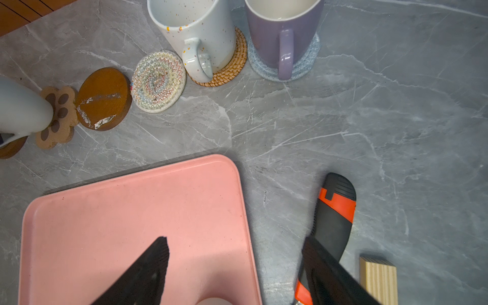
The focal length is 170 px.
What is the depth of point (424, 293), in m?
0.183
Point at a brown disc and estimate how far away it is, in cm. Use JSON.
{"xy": [104, 98], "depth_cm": 30.0}
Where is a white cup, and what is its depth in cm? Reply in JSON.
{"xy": [195, 24], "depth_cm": 17.8}
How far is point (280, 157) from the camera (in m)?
0.236
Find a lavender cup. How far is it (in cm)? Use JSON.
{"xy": [283, 21], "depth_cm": 16.7}
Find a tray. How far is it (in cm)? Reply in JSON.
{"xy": [90, 227], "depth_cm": 27.4}
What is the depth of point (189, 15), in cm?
24.9
